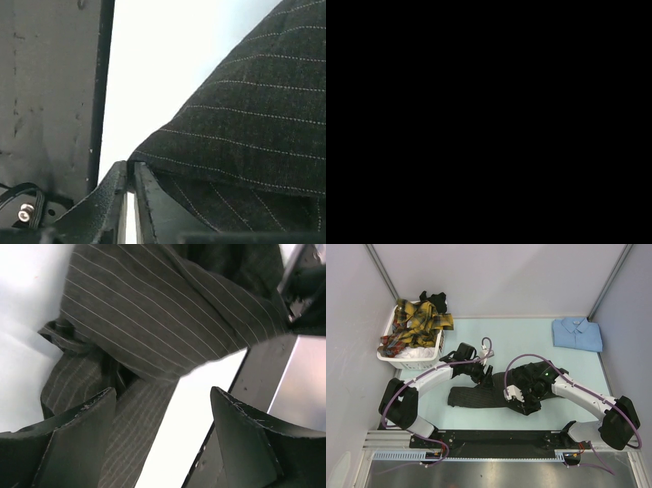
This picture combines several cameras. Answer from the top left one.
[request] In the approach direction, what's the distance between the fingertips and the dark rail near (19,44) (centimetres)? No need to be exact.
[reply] 12 centimetres.
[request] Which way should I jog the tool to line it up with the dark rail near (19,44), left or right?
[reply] Left.
